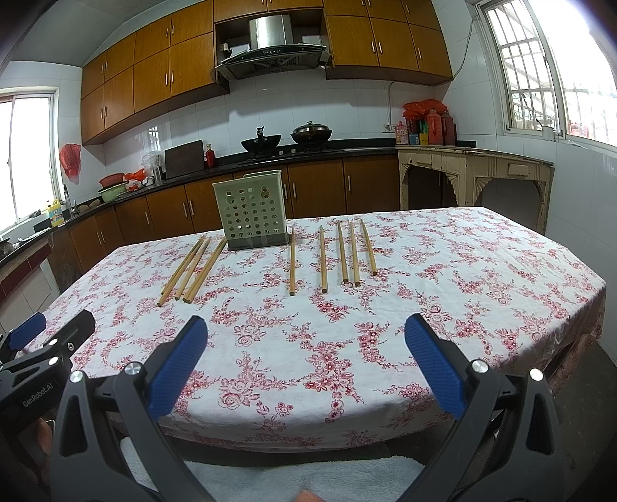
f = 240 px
Question: What's the distance to the flowered cloth at (463, 309) from the camera position? Answer in a sentence.
Answer: The flowered cloth at (463, 309) sits about 23.8cm away.

Question: depth from camera for pixel (244, 323)
Answer in a sentence.
Answer: Its depth is about 26.8cm.

Question: From the camera's point of view, is pixel (389, 184) or pixel (199, 428) farther away? Answer in a sentence.
Answer: Pixel (389, 184) is the more distant one.

Question: I want to know how far pixel (222, 311) is from the camera. Answer in a sentence.
Answer: I'd estimate 29.2cm.

Question: Which of pixel (252, 424) and pixel (383, 239) is at the front, depth-wise? Answer in a sentence.
Answer: Pretty sure it's pixel (252, 424).

Question: Distance from the flowered cloth at (463, 309) to pixel (389, 184)? Answer in a sentence.
Answer: That's roughly 155.0cm.

Question: the depth at pixel (146, 348)? Answer in a sentence.
Answer: That's 22.5cm.

